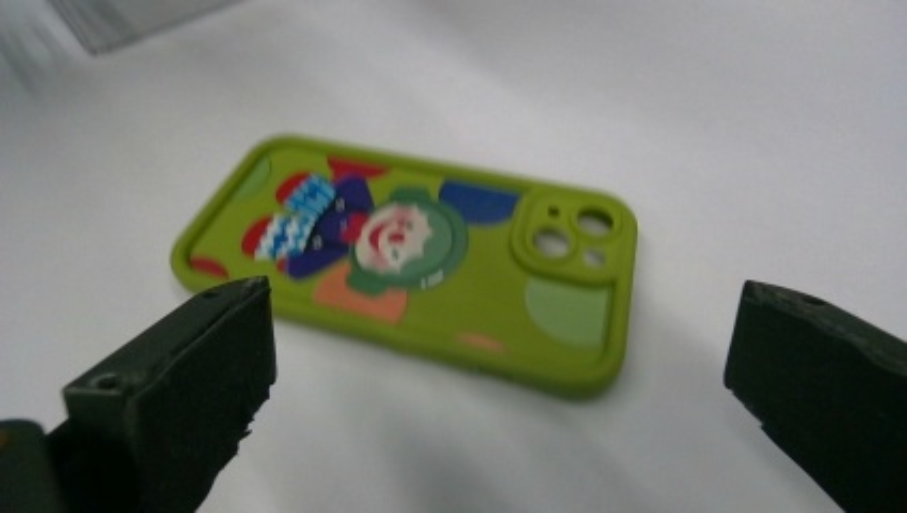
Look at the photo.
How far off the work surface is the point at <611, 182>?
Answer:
0.0 inches
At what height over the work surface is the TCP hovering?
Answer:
1.6 inches
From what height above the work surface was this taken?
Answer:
5.3 inches
